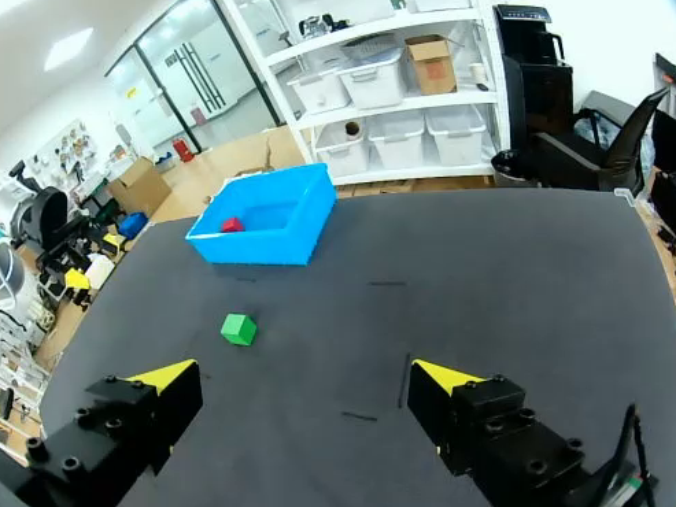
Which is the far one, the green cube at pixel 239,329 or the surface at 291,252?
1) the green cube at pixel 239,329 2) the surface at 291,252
2)
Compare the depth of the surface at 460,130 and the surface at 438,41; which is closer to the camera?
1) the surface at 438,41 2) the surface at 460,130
1)
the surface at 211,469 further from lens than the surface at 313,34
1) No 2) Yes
1)
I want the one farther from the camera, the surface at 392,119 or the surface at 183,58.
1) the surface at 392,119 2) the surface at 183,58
2)
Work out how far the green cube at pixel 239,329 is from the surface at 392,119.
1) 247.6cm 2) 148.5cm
2)
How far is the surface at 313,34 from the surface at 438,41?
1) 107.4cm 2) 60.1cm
2)
